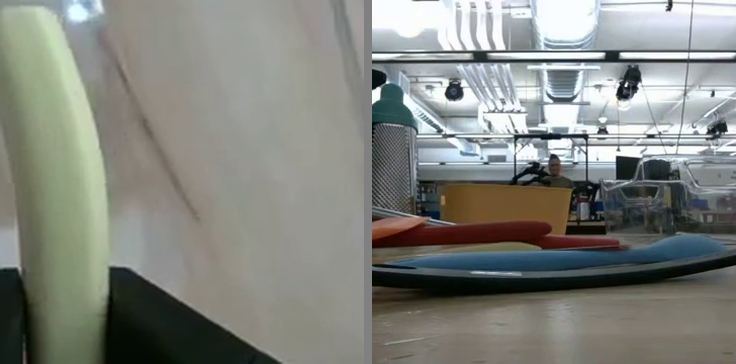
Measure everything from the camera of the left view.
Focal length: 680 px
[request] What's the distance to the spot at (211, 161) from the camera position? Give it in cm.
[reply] 19.6
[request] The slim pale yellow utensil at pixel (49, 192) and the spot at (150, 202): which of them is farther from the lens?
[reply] spot at (150, 202)
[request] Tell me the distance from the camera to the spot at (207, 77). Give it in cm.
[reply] 19.1
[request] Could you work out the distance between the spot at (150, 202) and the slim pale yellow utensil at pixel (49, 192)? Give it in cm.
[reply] 10.4
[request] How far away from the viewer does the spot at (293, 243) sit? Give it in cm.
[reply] 21.0
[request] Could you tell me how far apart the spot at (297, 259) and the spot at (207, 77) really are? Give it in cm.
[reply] 6.1
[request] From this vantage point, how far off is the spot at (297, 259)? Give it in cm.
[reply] 21.2
